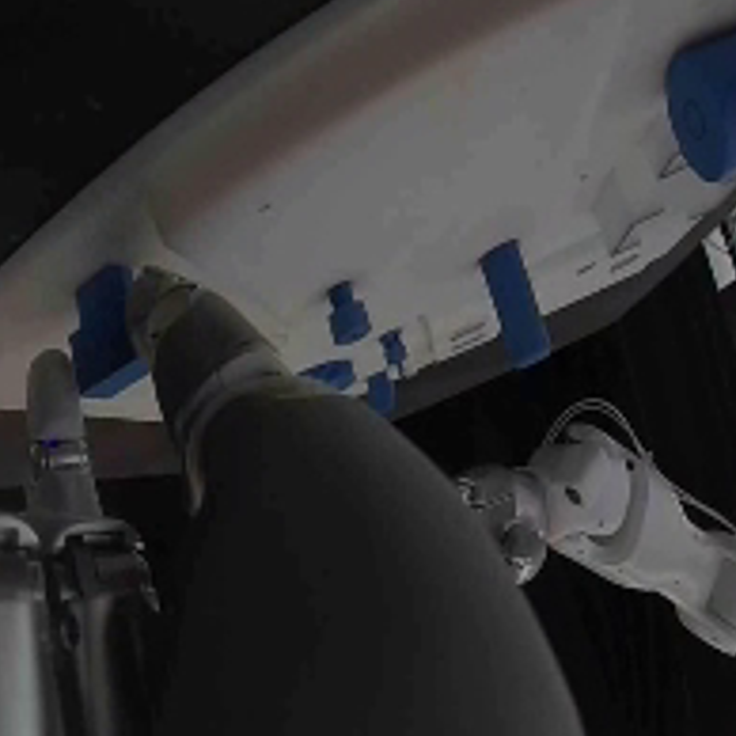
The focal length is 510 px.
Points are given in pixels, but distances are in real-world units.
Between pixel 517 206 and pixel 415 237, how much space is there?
0.130 feet

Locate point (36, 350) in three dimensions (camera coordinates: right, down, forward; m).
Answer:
(-0.106, -0.007, 0.141)

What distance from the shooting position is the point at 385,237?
152 mm

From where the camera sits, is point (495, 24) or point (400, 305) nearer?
point (495, 24)

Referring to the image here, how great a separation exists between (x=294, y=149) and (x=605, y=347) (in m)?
1.742

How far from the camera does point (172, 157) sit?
0.329ft

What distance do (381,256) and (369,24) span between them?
7.2 cm

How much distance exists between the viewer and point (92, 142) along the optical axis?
0.095 metres

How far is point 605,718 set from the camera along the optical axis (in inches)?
54.90

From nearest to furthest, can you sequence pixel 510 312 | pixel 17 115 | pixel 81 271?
pixel 17 115, pixel 81 271, pixel 510 312

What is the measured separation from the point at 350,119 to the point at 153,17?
0.039 meters

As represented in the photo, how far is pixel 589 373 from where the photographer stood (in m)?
1.658

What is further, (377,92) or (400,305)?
(400,305)

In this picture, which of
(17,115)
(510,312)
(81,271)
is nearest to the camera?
(17,115)

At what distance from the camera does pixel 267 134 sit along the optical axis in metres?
0.098

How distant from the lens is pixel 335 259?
151mm

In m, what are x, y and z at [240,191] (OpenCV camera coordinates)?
(-0.024, -0.029, 0.100)

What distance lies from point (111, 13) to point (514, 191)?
123 mm

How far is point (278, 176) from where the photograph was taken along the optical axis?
0.334ft

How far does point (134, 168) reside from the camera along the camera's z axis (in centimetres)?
10.2

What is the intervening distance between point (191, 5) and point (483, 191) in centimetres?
9.4

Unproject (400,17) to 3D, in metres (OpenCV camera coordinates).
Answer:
(0.010, -0.054, 0.094)
